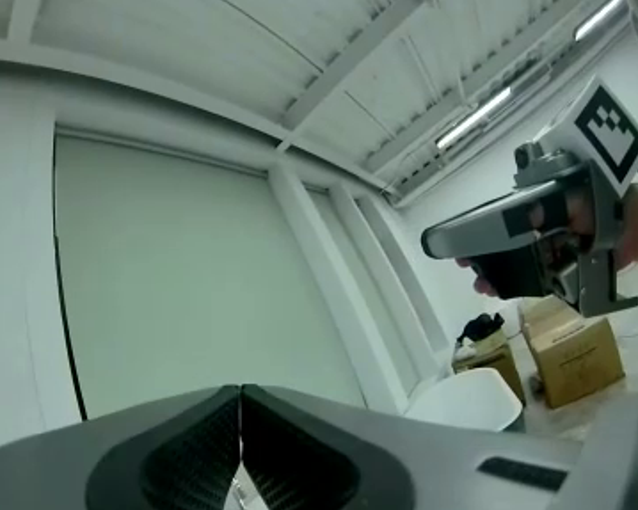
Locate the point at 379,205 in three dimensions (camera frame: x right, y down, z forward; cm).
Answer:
(85.0, -68.6, 382.2)

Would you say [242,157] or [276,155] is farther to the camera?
[276,155]

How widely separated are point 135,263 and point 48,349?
0.51m

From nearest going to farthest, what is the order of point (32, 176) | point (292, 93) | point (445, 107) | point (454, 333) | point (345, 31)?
point (32, 176)
point (345, 31)
point (292, 93)
point (445, 107)
point (454, 333)

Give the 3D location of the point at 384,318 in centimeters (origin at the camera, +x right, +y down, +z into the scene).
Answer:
(62.0, 58.5, 252.6)

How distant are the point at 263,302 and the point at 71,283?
3.030 ft

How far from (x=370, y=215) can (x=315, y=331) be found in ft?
7.62

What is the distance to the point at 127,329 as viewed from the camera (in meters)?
0.75

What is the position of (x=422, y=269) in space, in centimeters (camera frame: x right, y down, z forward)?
(145.8, 19.4, 387.0)

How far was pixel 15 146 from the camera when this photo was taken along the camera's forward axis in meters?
0.53

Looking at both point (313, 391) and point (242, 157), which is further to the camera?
point (242, 157)

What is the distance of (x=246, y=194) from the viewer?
178.2cm

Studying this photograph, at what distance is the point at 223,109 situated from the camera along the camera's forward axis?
4.846 feet

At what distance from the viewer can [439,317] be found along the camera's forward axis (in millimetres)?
3382

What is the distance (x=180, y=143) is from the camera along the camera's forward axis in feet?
4.54

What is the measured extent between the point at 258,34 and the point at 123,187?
1.23 metres

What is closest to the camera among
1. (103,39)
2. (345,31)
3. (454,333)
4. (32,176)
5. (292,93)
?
(32,176)

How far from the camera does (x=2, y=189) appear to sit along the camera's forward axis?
458 millimetres

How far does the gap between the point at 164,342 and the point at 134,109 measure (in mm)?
1188

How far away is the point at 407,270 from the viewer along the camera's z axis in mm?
3402

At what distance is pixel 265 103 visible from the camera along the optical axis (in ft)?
6.16

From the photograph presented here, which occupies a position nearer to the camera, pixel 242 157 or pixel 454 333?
pixel 242 157

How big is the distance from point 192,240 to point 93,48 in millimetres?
1129
